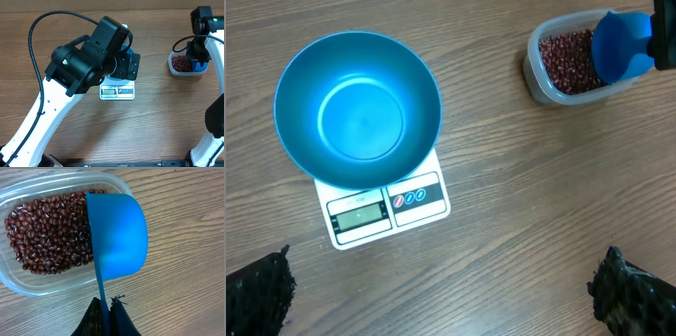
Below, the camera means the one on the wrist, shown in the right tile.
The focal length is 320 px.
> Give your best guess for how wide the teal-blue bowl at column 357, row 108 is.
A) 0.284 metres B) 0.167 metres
B)
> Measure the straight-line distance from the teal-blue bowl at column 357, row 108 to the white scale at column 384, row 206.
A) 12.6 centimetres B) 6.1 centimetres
A)
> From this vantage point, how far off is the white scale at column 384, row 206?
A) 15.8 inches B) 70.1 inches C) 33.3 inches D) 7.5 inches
A)
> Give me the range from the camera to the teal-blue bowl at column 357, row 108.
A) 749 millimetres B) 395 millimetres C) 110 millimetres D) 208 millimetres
B)
